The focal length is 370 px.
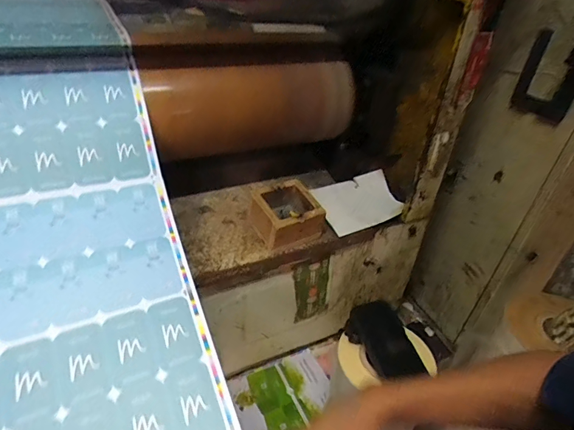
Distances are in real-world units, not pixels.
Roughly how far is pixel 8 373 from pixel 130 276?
0.17 m

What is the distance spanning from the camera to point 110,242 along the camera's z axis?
54.2 cm

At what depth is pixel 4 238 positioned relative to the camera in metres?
0.50

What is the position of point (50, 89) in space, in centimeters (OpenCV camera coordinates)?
(-36.0, -19.1, 56.4)

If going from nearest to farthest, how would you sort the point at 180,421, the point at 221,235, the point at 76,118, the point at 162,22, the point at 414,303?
the point at 180,421
the point at 76,118
the point at 162,22
the point at 221,235
the point at 414,303

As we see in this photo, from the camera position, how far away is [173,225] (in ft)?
1.90

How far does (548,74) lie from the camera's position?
76.3 centimetres

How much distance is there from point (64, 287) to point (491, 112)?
930mm

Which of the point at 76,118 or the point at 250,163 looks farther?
the point at 250,163

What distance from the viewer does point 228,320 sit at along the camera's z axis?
807mm

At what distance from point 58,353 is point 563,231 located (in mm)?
1056

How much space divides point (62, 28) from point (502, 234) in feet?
3.66

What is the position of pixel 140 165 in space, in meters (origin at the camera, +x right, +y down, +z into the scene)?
(-0.238, -0.080, 0.601)

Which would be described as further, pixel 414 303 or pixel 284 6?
pixel 414 303

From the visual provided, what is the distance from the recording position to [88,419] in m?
0.42

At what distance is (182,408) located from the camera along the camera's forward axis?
442 millimetres

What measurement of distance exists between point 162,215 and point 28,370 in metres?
0.26

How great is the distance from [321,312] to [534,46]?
744mm

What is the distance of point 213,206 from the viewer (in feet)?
2.77

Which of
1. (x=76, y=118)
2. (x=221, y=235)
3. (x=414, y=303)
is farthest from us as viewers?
(x=414, y=303)

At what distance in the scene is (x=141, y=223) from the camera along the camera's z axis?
0.57m

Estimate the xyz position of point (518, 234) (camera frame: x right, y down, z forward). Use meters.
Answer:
(0.553, 0.046, 0.887)

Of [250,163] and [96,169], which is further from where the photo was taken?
[250,163]
